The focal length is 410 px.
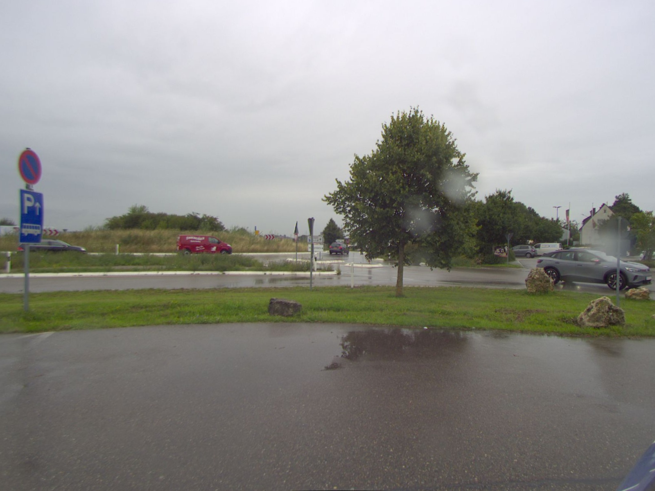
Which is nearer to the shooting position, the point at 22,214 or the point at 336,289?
the point at 22,214

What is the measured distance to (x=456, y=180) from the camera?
11361 mm

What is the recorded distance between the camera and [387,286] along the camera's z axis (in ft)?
57.3

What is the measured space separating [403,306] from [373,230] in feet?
15.0

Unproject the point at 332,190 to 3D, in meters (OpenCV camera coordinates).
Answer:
(0.17, -1.69, 12.89)

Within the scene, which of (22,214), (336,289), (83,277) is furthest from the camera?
(83,277)

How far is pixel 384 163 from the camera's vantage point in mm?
12185

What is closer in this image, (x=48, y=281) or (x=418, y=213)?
(x=418, y=213)

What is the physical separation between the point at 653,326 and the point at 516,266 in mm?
26622

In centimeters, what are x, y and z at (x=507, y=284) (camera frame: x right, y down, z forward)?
(811, 172, 1808)

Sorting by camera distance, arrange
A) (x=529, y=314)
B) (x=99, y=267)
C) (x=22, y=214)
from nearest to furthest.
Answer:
(x=22, y=214) < (x=529, y=314) < (x=99, y=267)

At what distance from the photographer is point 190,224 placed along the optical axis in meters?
58.3

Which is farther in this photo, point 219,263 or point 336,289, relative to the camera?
point 219,263

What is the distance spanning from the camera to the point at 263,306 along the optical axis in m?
8.26

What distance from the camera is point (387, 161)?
39.7 feet

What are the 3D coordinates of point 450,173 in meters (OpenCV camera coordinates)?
(3.73, -2.11, 12.18)

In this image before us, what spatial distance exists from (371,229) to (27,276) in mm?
19652

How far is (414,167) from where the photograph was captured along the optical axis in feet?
38.1

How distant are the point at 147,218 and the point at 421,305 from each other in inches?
2106

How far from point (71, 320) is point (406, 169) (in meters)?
8.72

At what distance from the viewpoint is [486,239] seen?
1428 inches

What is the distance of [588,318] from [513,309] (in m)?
1.42

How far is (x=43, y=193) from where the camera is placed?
7588 mm
